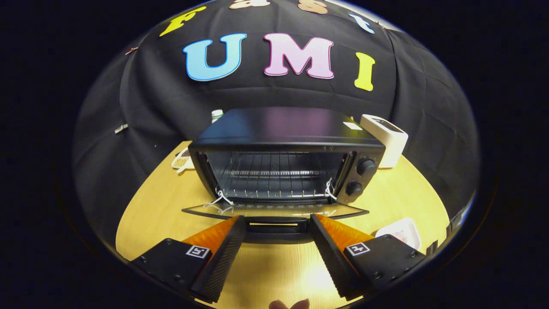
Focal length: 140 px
Work out how far the white toaster located at (386, 137) is from the camera's viewpoint. -> It's about 0.369 m away.
please estimate depth for point (315, 177) -> Roughly 0.369 m from the viewpoint.
Can you tell how much farther the camera is from point (233, 95) than from point (369, 158)? -> It's 0.383 m deeper.
Distance from camera: which is greater, point (372, 102) or point (303, 62)? -> Looks like point (372, 102).
